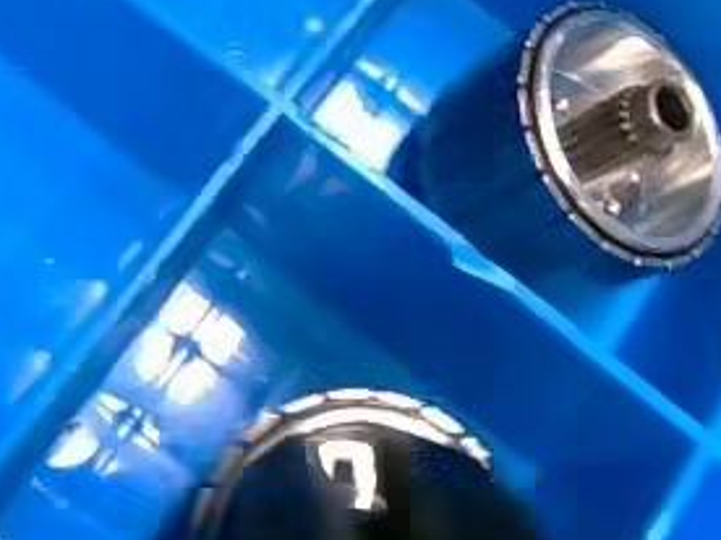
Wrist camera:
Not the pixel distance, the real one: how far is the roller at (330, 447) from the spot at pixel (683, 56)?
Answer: Around 75 mm
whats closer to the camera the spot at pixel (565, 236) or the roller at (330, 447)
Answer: The roller at (330, 447)
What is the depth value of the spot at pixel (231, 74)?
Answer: Around 107 mm
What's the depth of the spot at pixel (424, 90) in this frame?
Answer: Around 150 mm
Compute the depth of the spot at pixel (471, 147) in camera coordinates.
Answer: Around 130 mm
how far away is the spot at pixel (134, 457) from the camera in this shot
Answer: Around 124 mm
